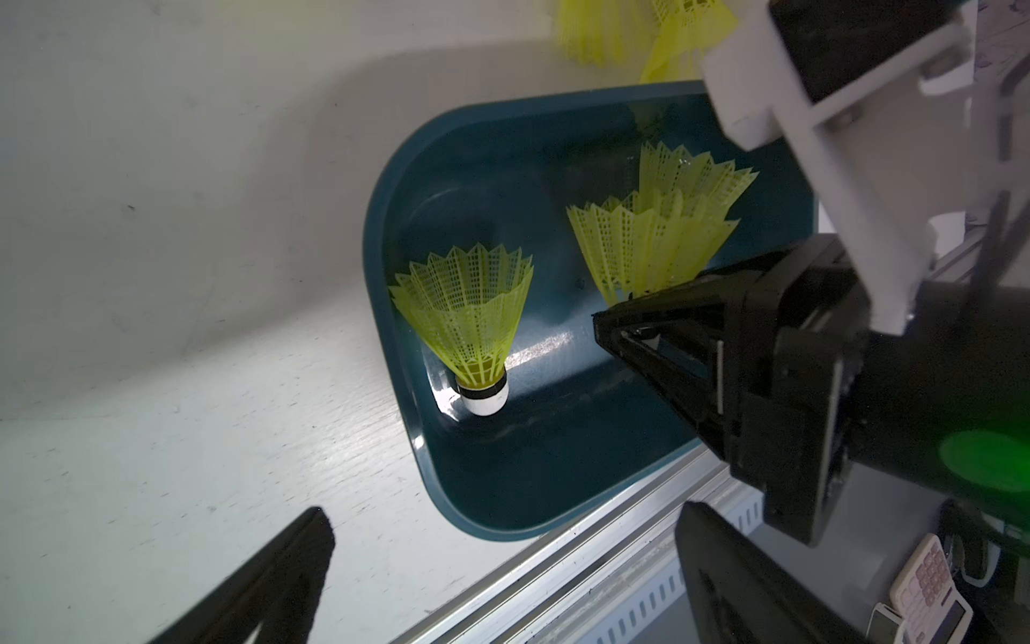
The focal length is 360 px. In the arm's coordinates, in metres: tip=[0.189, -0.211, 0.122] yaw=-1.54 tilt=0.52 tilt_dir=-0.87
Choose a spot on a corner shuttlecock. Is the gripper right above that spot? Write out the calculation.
Corner shuttlecock: at (465, 318)
Where the gripper would land: (427, 390)
Gap right in the picture ≈ 0.008 m
Gap up in the picture ≈ 0.042 m
Picture right, in the arm's axes = (cos(yaw), sin(yaw)) = (cos(-1.54), sin(-1.54)) = (0.031, -1.000)
Picture up, in the arm's axes = (-sin(yaw), cos(yaw)) = (1.000, 0.031)
Move = gap right · picture right + gap up · picture up = 0.008 · (0.031, -1.000) + 0.042 · (1.000, 0.031) = (0.042, -0.007) m
Target = tip + move = (0.189, -0.211) + (0.042, -0.007) = (0.231, -0.218) m
Length of the move = √(0.042² + (-0.007)²) = 0.043 m
Lined up (within 0.02 m)? 0.043 ≥ 0.02, so no
